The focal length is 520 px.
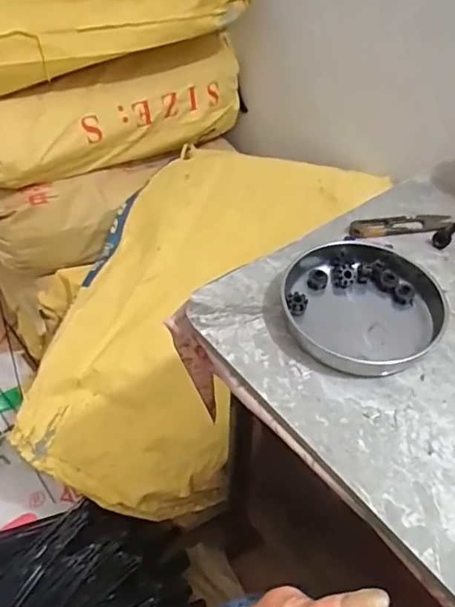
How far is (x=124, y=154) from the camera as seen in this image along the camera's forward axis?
116.3 centimetres

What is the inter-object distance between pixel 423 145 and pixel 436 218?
94.7 cm

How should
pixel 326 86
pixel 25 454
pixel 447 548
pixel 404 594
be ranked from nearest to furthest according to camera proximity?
1. pixel 447 548
2. pixel 404 594
3. pixel 25 454
4. pixel 326 86

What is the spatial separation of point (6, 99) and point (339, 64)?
0.731 meters

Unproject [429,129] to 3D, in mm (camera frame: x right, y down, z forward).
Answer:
(536, -458, 1362)

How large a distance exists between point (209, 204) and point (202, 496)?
0.569 metres

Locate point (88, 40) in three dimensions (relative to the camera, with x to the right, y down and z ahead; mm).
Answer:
(-248, -473, 997)

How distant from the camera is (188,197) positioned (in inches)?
42.78

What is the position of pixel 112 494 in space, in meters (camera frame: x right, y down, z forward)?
(-0.190, 0.318, 0.875)

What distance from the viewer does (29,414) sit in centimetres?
93.8

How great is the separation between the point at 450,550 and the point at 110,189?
1040mm

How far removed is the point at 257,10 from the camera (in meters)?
1.186

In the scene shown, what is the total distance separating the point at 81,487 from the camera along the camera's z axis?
892 mm

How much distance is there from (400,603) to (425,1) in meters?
1.179

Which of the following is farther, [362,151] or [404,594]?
[362,151]

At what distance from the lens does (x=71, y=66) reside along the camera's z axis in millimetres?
1021

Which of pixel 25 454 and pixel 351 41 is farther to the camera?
pixel 351 41

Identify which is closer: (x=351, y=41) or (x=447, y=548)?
(x=447, y=548)

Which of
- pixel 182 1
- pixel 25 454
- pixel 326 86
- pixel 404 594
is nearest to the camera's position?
pixel 404 594

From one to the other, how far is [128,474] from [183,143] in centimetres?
74.7

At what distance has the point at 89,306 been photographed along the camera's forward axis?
40.75 inches

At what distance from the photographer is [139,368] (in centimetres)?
95.1

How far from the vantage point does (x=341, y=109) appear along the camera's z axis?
133.3cm
